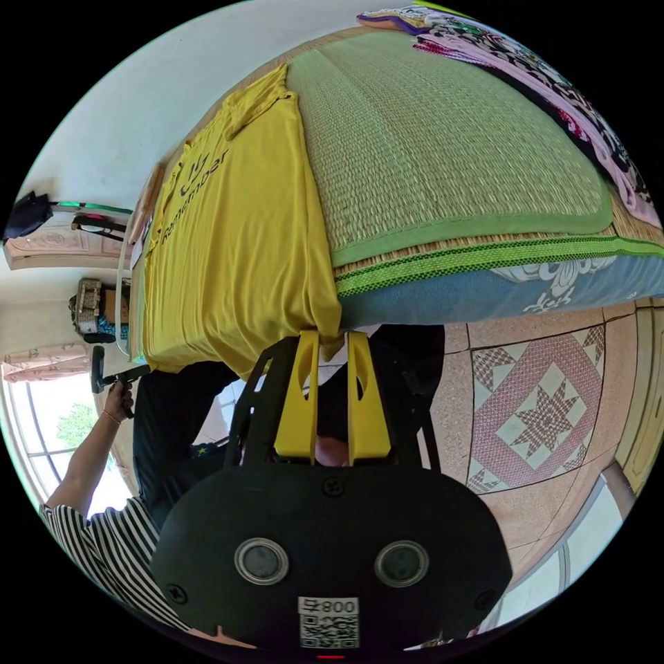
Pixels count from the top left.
the spot at pixel [168, 406] compared to the spot at pixel [475, 444], nearer:
the spot at pixel [168, 406]
greater camera distance (the spot at pixel [355, 277], the spot at pixel [268, 330]):
the spot at pixel [268, 330]
dist the spot at pixel [188, 308] to the spot at pixel [168, 406]:
36.0 cm
the spot at pixel [188, 308] or the spot at pixel [487, 452] in front:
the spot at pixel [188, 308]
the spot at pixel [461, 428] observed depth:
59.3 cm
range the spot at pixel [487, 452] to the spot at pixel [268, 330]:
88.4 cm
